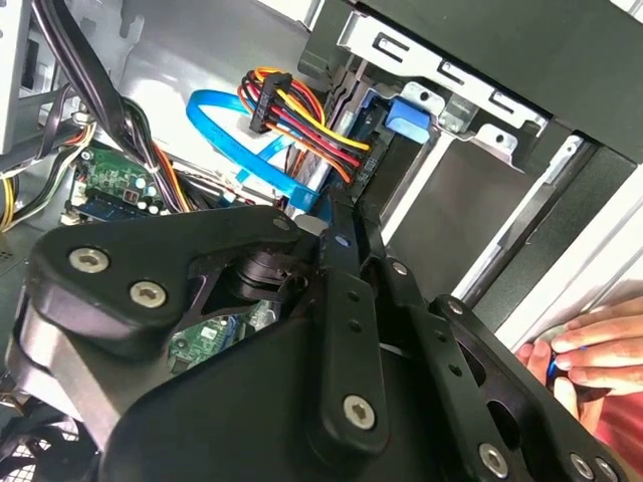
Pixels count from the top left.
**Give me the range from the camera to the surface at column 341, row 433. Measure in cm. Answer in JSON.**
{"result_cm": 5.8}

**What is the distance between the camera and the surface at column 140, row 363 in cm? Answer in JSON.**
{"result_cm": 6.7}

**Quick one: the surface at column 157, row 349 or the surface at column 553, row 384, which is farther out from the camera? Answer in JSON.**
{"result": "surface at column 553, row 384"}

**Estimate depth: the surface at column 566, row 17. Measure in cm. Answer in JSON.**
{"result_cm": 12.7}

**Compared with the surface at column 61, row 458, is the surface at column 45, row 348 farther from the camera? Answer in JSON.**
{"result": false}

